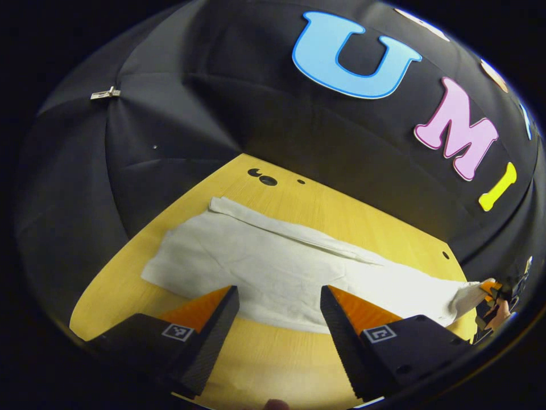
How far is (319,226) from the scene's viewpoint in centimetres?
42.3

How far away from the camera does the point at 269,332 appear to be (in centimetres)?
18.7

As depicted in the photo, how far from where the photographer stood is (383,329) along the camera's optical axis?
57 mm

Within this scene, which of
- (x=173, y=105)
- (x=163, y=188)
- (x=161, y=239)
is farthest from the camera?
(x=163, y=188)

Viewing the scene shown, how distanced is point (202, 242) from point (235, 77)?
1.590ft

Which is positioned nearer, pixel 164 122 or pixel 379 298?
pixel 379 298

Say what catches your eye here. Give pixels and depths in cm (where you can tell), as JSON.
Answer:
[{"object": "white trousers", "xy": [271, 267], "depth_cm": 28.0}, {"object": "pale wooden table", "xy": [282, 364]}]

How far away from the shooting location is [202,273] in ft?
0.768

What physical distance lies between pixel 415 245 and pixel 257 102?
2.426 ft

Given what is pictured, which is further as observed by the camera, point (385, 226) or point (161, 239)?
point (385, 226)

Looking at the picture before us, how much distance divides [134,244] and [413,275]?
63.7cm

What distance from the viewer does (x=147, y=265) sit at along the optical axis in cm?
20.9

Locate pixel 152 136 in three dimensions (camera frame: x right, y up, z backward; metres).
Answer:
(-0.387, 0.247, -0.448)

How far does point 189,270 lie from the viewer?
0.756 feet

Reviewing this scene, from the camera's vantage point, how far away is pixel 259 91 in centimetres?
41.3

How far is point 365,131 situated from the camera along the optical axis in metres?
0.422

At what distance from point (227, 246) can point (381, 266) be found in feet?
1.137

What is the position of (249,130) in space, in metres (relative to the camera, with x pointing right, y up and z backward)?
(-0.076, 0.272, -0.536)
